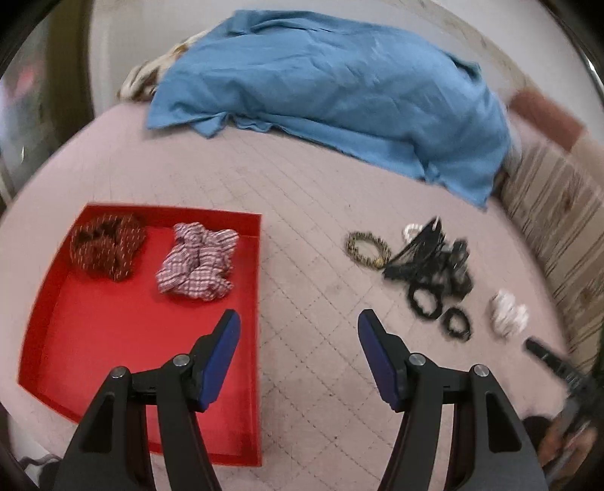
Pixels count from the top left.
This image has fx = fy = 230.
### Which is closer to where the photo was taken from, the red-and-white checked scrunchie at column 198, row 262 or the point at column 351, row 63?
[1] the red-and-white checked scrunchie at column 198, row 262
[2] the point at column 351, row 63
1

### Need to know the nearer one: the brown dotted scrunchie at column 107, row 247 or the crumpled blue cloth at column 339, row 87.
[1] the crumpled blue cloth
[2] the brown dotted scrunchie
2

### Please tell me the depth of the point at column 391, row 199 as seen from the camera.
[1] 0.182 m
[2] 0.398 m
2

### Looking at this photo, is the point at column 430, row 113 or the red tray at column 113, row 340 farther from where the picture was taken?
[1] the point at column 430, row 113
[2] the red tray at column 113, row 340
1

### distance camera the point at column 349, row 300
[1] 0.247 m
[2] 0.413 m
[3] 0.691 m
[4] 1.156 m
1

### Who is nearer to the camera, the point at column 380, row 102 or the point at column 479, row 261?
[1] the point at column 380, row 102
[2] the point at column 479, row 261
2

